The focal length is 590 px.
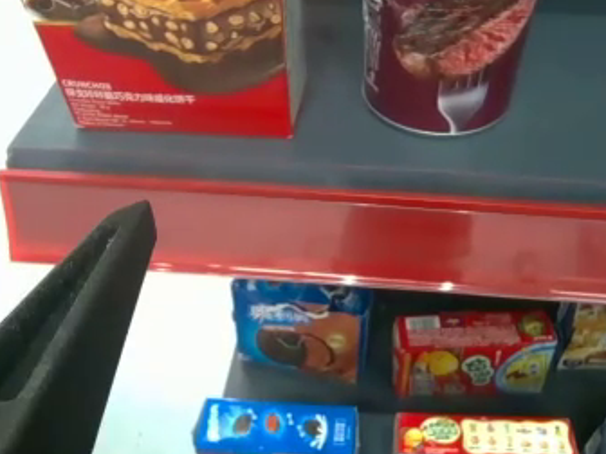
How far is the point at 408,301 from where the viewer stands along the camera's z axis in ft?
1.856

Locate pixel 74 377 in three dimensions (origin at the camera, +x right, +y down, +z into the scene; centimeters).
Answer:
(-3.4, 2.3, 9.0)

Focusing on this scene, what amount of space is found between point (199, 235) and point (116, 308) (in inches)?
5.37

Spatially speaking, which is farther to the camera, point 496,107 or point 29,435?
point 496,107

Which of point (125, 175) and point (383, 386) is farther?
point (383, 386)

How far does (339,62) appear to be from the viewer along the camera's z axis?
0.928ft

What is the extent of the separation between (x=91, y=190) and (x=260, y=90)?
79mm

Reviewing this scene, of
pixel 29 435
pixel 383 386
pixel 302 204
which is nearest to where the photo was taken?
pixel 29 435

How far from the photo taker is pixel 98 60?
23.4cm

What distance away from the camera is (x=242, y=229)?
0.787 ft

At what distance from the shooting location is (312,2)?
0.321 m

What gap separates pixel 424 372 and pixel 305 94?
35.4cm

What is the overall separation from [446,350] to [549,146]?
0.324 metres

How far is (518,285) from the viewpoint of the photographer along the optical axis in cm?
23.4

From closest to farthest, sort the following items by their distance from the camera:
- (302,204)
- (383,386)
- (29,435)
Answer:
(29,435)
(302,204)
(383,386)

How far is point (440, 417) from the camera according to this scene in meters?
0.473

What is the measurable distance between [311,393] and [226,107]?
1.328ft

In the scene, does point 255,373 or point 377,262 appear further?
point 255,373

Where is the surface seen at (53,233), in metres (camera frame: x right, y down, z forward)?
(-0.103, 0.003, 0.251)

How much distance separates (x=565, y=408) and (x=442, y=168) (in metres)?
0.425

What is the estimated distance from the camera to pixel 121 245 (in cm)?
11.1

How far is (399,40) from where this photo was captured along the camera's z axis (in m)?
0.221

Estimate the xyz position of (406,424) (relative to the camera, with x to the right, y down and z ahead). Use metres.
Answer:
(0.085, 0.162, 0.471)
